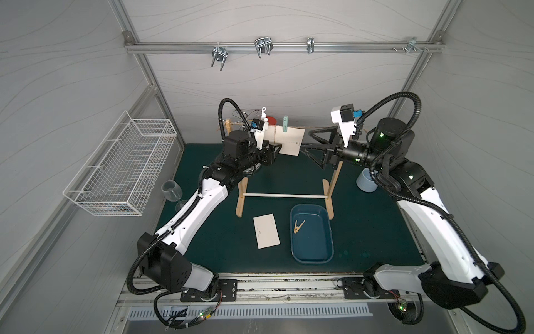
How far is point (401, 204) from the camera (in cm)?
44.1
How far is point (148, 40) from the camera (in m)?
0.816
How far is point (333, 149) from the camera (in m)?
0.462
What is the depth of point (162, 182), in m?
0.839
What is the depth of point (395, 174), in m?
0.429
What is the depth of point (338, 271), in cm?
79.9
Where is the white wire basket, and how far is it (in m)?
(131, 160), 0.736 m
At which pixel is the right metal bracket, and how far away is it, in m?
(412, 45), 0.786 m
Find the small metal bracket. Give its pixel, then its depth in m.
(311, 48), 0.796 m
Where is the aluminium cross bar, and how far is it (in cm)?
(432, 46), 80.6 cm
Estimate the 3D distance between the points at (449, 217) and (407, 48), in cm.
71.3
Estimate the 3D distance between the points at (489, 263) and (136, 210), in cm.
82.5
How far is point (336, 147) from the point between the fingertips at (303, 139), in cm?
10.0
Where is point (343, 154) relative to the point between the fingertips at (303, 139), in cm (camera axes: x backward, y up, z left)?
5.3, -4.3, -8.8
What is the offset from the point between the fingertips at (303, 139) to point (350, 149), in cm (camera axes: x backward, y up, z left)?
6.0, -3.0, -10.2
